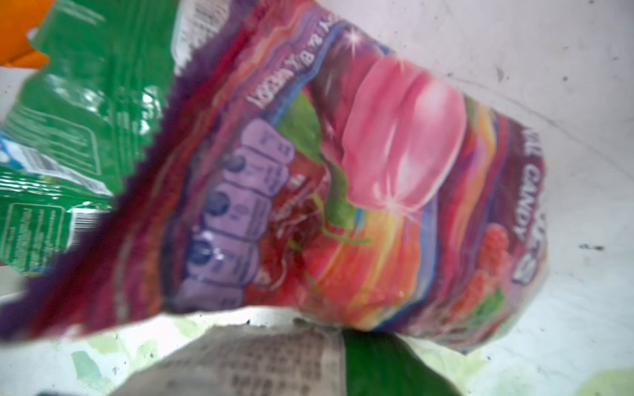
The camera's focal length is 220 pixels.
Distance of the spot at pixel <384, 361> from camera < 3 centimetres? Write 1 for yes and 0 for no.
0

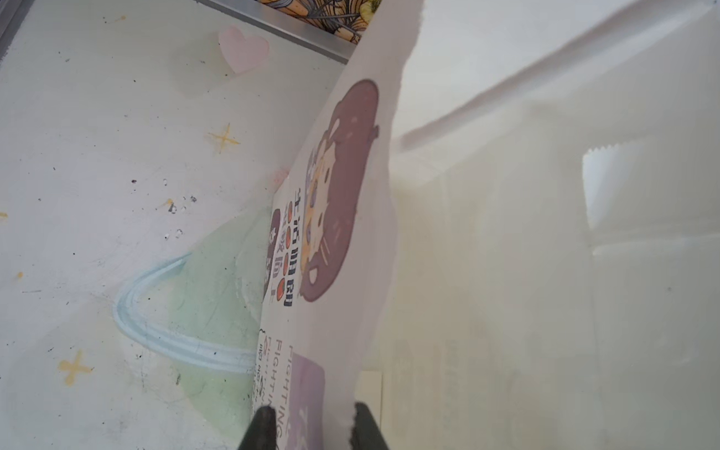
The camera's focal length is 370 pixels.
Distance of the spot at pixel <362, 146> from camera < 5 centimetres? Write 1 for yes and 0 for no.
0

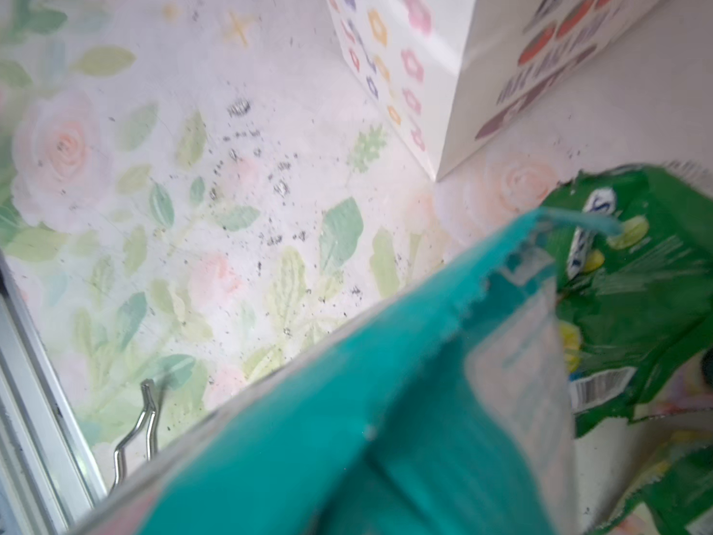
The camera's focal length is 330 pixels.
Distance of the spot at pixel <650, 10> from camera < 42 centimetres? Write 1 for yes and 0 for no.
1

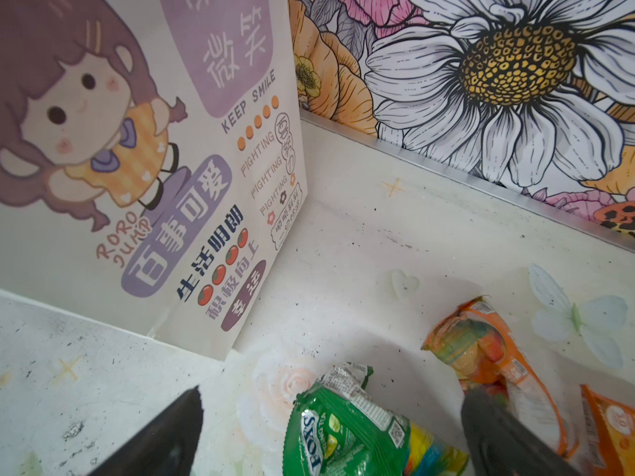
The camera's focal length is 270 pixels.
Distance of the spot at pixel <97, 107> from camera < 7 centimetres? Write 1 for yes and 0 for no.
0

